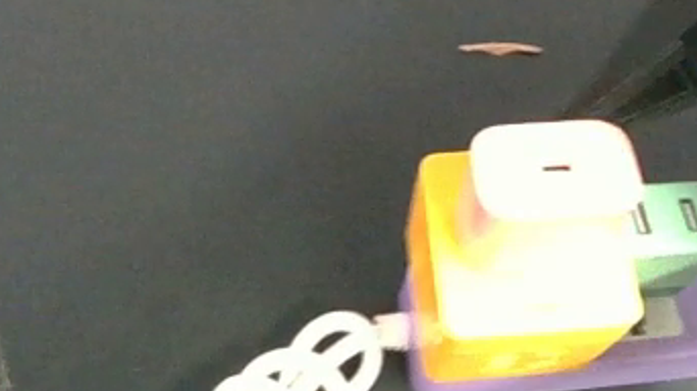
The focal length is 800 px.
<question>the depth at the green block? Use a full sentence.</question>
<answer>The camera is separated from the green block by 25.7 cm.</answer>
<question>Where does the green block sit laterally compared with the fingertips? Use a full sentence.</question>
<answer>The side offset from the fingertips to the green block works out to 10.2 cm right.</answer>
